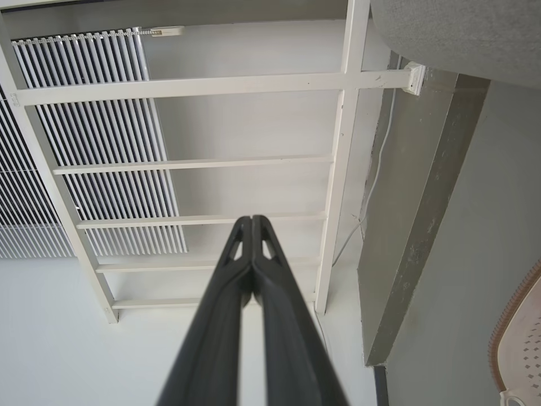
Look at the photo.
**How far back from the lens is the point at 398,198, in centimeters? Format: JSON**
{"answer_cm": 82.0}

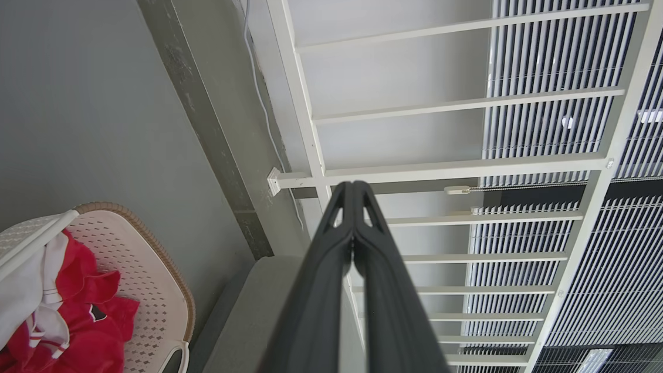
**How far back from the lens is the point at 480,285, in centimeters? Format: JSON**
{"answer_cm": 111.6}

